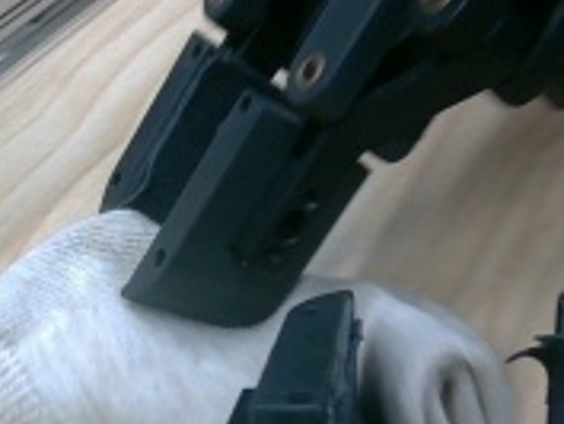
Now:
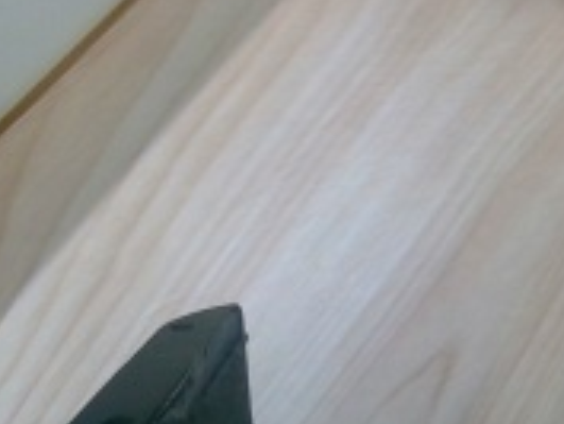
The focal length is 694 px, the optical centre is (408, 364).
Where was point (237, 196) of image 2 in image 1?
out of view
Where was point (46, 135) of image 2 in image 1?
out of view
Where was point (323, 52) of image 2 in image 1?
out of view
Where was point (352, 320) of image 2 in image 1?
out of view
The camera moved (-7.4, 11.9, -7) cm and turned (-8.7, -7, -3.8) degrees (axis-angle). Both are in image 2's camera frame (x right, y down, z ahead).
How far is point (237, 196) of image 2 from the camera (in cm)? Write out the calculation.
In image 1: out of view, so can't triangulate
Depth ≈ 17.5 cm
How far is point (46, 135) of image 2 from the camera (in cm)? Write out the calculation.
In image 1: out of view, so can't triangulate
Depth ≈ 18.8 cm
